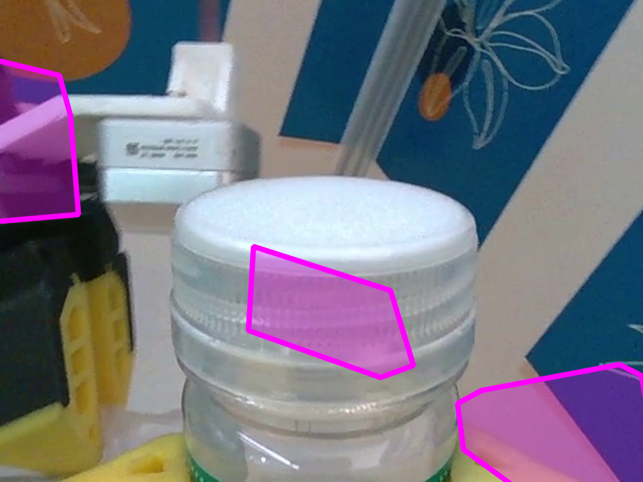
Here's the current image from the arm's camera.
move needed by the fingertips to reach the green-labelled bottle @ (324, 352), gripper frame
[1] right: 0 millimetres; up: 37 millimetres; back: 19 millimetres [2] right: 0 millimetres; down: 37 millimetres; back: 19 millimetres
1
